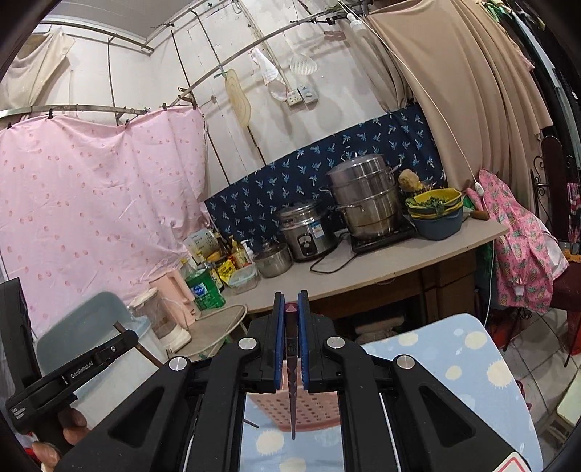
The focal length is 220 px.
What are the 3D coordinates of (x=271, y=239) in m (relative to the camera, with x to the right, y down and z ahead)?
(-0.133, -0.029, 1.435)

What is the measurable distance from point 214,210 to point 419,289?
4.172 ft

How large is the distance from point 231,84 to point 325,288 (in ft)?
3.801

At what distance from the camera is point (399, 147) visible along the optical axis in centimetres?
102.3

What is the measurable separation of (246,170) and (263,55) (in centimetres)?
74.3

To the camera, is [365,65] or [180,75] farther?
[180,75]

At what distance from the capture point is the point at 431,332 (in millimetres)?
412

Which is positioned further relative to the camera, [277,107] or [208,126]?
[208,126]

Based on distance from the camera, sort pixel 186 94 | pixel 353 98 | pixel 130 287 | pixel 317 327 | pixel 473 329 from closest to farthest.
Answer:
1. pixel 317 327
2. pixel 473 329
3. pixel 130 287
4. pixel 353 98
5. pixel 186 94

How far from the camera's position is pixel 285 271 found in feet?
3.563

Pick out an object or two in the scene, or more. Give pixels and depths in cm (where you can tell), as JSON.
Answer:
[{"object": "chopstick", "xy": [292, 366]}, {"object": "counter", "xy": [363, 272], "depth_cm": 77.0}, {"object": "basket", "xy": [287, 408]}, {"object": "rice cooker", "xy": [307, 228], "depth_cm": 102.4}, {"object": "steel steamer pot", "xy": [366, 196], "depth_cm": 82.7}]

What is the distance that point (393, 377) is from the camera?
60 millimetres

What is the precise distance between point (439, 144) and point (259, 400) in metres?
1.223

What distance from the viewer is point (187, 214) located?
1.245 m

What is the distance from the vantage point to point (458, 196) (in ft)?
2.103

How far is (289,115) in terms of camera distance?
1.211m

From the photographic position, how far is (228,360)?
6.6 centimetres

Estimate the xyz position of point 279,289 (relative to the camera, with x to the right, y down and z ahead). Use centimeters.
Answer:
(-5.0, 18.9, 91.8)
